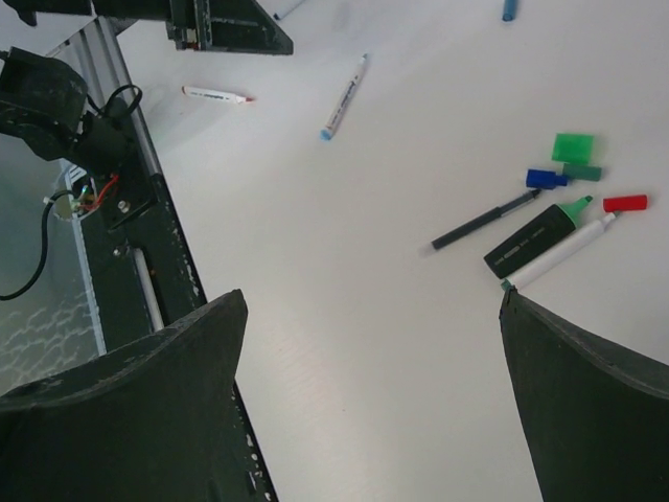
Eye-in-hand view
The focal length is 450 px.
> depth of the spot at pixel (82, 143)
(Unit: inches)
20.8 in.
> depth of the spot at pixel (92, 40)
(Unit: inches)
28.7 in.
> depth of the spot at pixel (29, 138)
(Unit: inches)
19.2 in.
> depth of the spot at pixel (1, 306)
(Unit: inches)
23.0 in.
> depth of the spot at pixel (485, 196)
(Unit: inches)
15.4 in.
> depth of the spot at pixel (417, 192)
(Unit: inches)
16.5 in.
